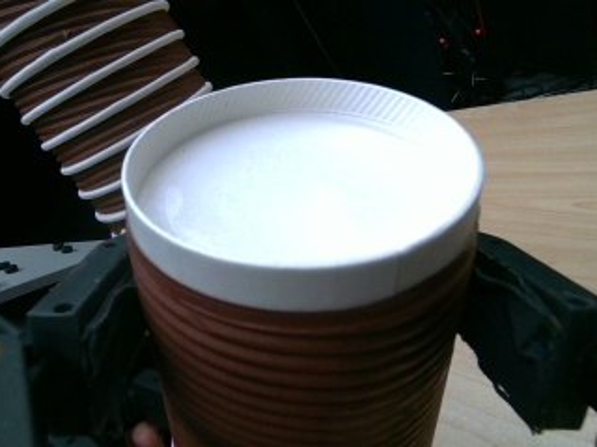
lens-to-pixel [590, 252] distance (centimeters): 26
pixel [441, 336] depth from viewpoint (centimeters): 7
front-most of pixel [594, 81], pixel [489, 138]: pixel [489, 138]
